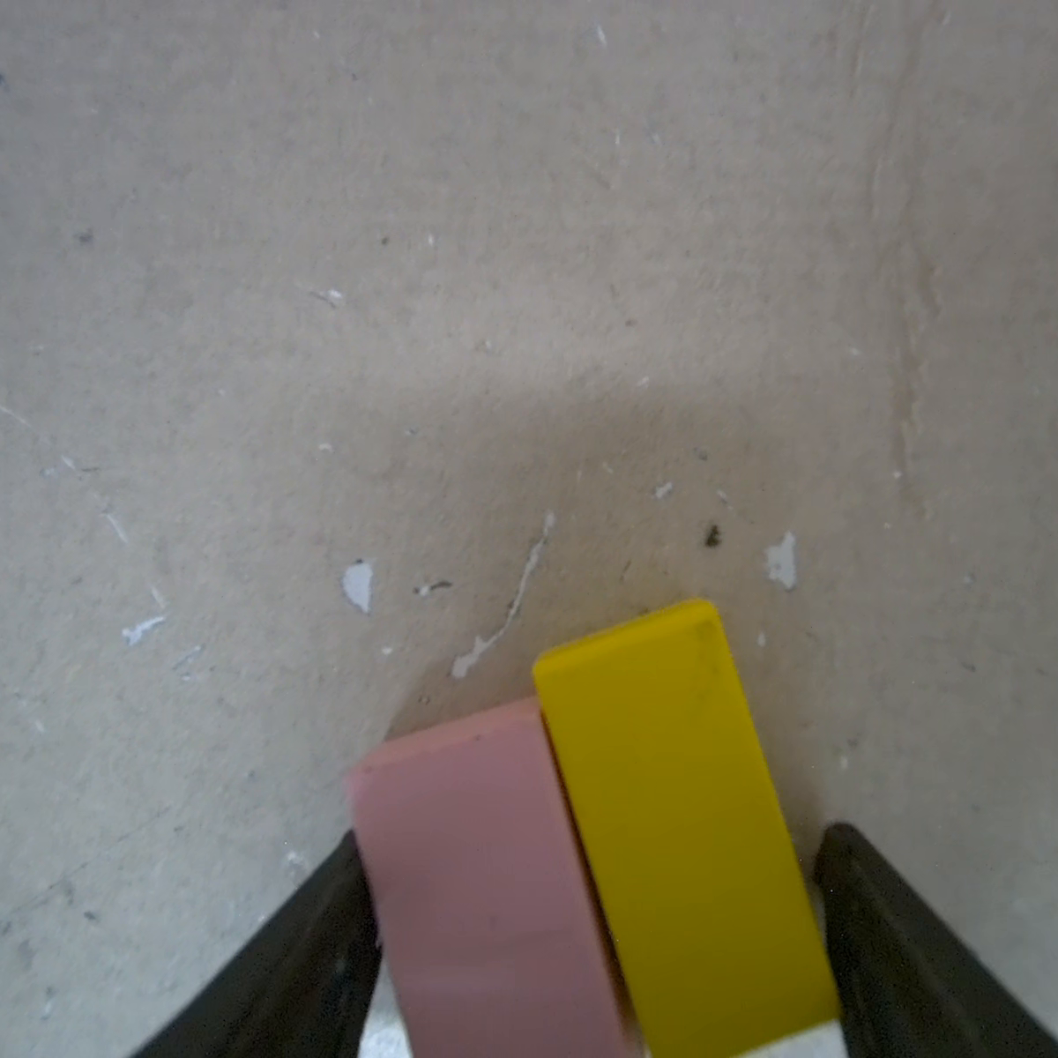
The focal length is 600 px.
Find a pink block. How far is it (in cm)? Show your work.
Pixel: (496, 953)
Endpoints: (381, 933), (585, 875)
Apparent size = sqrt((585 - 381)**2 + (933 - 875)**2) = 212 px
Actual size ~ 2.9 cm
Depth = focal length * actual size / apparent size = 600 * 2.9 / 212 = 8.2 cm
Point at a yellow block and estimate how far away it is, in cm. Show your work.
Pixel: (643, 703)
Endpoints: (590, 866), (778, 807)
Apparent size = sqrt((778 - 590)**2 + (866 - 807)**2) = 197 px
Actual size ~ 2.7 cm
Depth = focal length * actual size / apparent size = 600 * 2.7 / 197 = 8.2 cm
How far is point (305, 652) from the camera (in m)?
0.101
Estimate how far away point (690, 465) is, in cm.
10.2
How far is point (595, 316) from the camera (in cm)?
10.3
